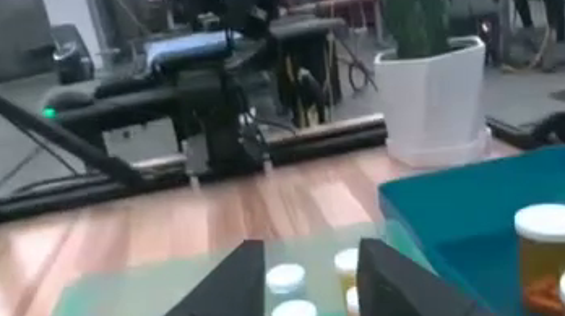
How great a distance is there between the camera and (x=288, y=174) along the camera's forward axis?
2.529 feet

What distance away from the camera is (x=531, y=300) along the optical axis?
1.235 feet

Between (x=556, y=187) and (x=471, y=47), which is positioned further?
(x=471, y=47)

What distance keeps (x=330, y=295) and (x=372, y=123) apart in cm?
47.1

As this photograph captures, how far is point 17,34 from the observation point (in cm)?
374.9

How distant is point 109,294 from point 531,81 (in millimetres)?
3951

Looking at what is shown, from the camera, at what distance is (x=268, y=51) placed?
0.70 meters

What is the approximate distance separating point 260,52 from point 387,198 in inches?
12.12

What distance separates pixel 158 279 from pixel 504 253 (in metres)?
0.31

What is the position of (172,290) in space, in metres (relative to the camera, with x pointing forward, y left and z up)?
(0.458, 0.097, -0.117)

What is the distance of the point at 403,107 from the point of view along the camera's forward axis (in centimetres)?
71.7

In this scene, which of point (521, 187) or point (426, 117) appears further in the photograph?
point (426, 117)

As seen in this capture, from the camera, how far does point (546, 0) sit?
411.6 centimetres

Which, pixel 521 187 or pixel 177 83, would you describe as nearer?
pixel 521 187

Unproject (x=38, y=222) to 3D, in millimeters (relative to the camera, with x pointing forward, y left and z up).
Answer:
(751, 361, -96)

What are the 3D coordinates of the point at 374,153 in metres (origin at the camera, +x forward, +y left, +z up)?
(0.796, -0.134, 0.007)

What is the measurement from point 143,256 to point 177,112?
9.69 inches

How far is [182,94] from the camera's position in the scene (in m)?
0.72

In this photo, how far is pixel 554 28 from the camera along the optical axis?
13.638ft

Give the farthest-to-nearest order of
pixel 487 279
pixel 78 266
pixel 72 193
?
pixel 72 193 → pixel 78 266 → pixel 487 279

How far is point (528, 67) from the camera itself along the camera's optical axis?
4.23 m

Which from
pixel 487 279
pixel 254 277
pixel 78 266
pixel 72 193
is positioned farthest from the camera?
pixel 72 193

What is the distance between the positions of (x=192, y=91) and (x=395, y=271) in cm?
66.0
